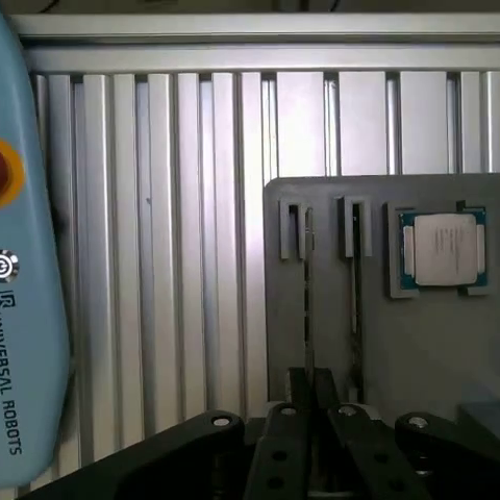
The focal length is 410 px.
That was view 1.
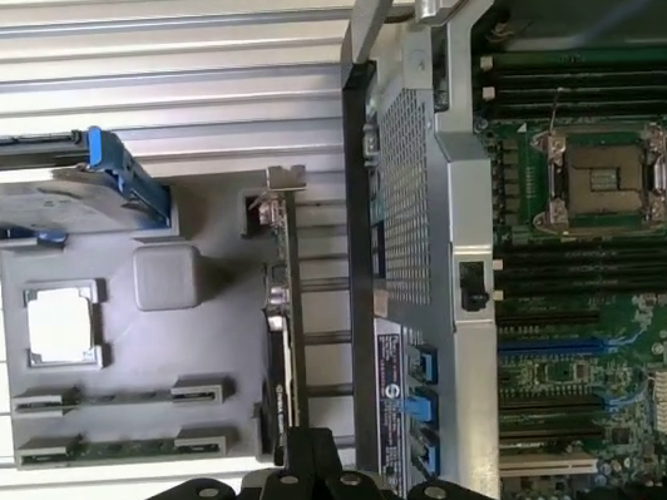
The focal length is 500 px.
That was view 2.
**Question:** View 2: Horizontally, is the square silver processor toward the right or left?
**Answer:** left

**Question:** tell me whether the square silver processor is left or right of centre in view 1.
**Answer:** right

